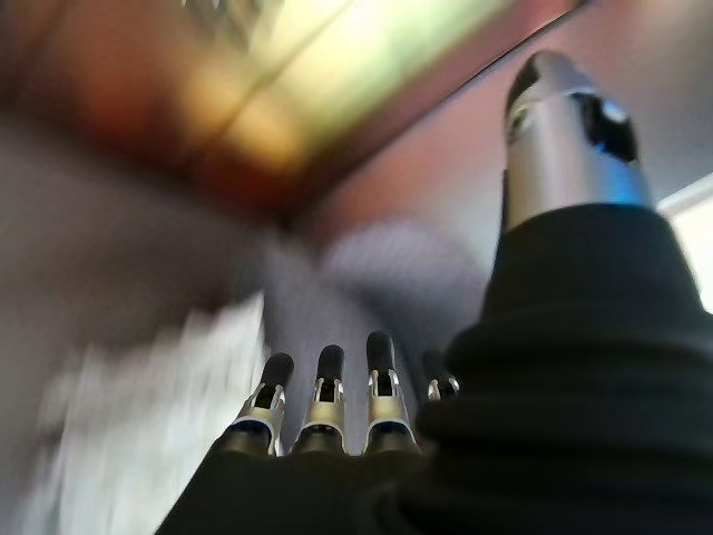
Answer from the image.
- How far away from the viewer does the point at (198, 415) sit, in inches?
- About 20.9 in.
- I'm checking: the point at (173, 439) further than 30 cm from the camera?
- yes
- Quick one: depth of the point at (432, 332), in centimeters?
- 112.6 cm from the camera.
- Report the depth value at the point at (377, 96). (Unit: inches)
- Its depth is about 46.9 in.
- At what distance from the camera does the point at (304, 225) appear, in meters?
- Around 1.663 m.
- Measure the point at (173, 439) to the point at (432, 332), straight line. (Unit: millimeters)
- I'd say 816 mm.
